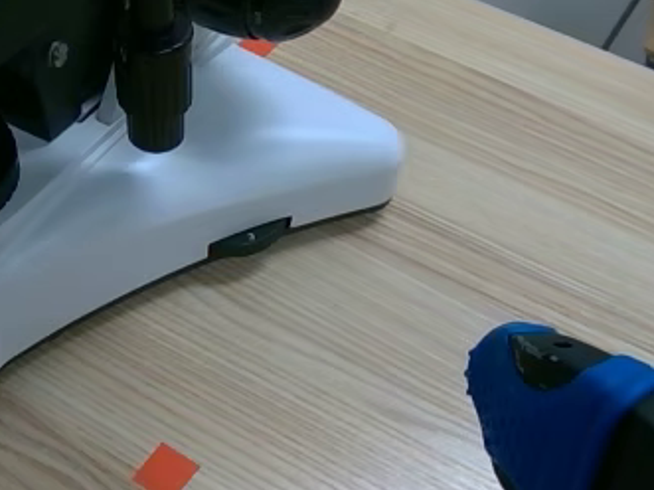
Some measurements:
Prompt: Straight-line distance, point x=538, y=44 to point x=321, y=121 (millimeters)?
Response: 221

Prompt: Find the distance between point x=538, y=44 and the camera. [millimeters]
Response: 524

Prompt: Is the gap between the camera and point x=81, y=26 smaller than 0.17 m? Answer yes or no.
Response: no

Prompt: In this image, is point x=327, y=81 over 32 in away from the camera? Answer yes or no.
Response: no

